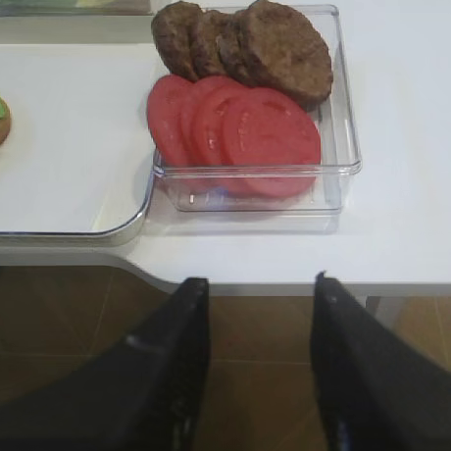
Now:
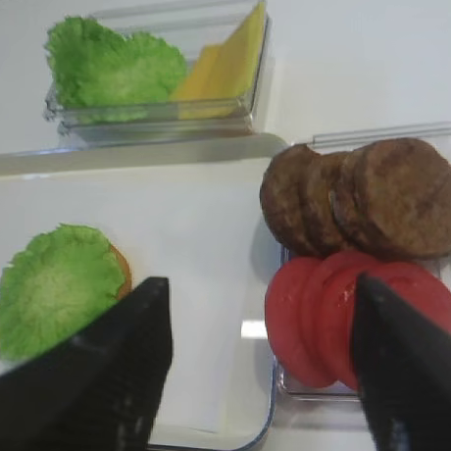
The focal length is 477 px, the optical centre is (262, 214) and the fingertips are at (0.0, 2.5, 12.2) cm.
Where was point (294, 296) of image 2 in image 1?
[175, 102]
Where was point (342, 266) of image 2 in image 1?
[224, 85]
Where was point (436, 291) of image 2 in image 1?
[304, 123]
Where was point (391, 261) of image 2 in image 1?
[268, 87]
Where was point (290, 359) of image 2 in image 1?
[168, 144]
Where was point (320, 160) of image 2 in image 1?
[210, 12]
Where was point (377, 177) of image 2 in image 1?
[259, 21]
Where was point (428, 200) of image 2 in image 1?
[302, 57]
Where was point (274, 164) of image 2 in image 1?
[168, 5]
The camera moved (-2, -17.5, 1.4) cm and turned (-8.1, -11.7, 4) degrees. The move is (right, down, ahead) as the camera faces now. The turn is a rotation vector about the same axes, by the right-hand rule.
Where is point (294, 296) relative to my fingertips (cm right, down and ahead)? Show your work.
Match in image 1: (175, 102)
Lens distortion: small
With the camera's turn undone = (175, 102) rotated by (8.1, 11.7, -4) degrees = (262, 34)
Parallax in y = 34 - 296 = -262 px
Pixels from centre = 34 - 214 = -180 px
Depth = (focal length * move down - pixels from centre * move ahead) / parallax = (477 * (-17.5) - (-180) * 1.4) / (-262) = (-8347.5 - (-252)) / (-262) = -8095.5 / (-262) = 30.9 cm
Right of the camera = (x - centre x) * depth / focal length = (294 - 262) * 30.9 / 477 = 2.1 cm
Down from the camera = (y - centre y) * depth / focal length = (296 - 214) * 30.9 / 477 = 5.3 cm
From the fingertips = (right, down, depth) - fingertips = (2.1, 5.3, 30.9) - (0.0, 2.5, 12.2) = (2.1, 2.8, 18.7) cm
Between the fingers? no
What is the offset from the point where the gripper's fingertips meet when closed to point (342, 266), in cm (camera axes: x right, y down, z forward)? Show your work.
Match in image 1: (224, 85)
Lens distortion: small
With the camera's turn undone = (224, 85) rotated by (8.1, 11.7, -4) degrees = (311, 8)
Parallax in y = 8 - 266 = -258 px
Pixels from centre = 8 - 214 = -206 px
Depth = (focal length * move down - pixels from centre * move ahead) / parallax = (477 * (-17.5) - (-206) * 1.4) / (-258) = (-8347.5 - (-288.4)) / (-258) = -8059.1 / (-258) = 31.2 cm
Right of the camera = (x - centre x) * depth / focal length = (342 - 262) * 31.2 / 477 = 5.2 cm
Down from the camera = (y - centre y) * depth / focal length = (266 - 214) * 31.2 / 477 = 3.4 cm
From the fingertips = (right, down, depth) - fingertips = (5.2, 3.4, 31.2) - (0.0, 2.5, 12.2) = (5.2, 0.9, 19.0) cm
Between the fingers? no
